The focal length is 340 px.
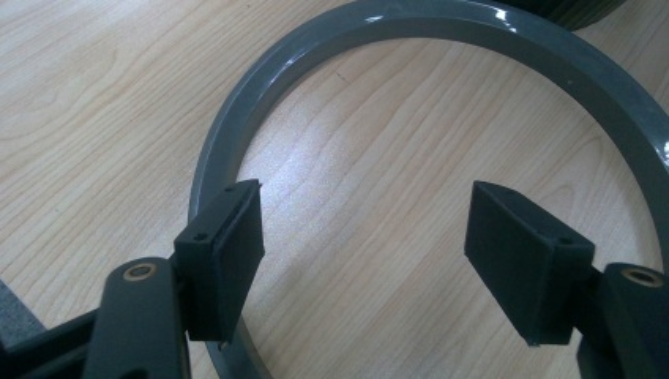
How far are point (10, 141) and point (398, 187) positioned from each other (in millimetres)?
195

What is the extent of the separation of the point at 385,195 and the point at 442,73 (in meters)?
0.084

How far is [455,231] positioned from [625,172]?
0.361ft

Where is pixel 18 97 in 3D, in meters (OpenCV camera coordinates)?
(-0.163, -0.047, 0.175)

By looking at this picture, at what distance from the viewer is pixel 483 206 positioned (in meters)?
0.096

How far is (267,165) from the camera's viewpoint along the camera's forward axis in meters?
0.176

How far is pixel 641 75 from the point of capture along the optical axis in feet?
0.704

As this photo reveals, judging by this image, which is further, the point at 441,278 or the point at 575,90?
the point at 575,90

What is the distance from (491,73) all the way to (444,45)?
3.3cm

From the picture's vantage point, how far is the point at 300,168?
0.177 metres

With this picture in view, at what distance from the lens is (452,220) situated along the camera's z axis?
176 millimetres

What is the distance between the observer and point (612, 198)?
0.616 feet

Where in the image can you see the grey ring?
[239, 119]

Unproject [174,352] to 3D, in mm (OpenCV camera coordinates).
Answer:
(-24, 24, 50)

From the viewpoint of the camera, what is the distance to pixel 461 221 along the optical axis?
0.176 metres

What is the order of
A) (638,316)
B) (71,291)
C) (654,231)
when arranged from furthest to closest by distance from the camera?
1. (654,231)
2. (71,291)
3. (638,316)

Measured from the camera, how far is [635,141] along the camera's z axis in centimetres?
18.7

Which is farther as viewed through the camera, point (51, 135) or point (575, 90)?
point (575, 90)
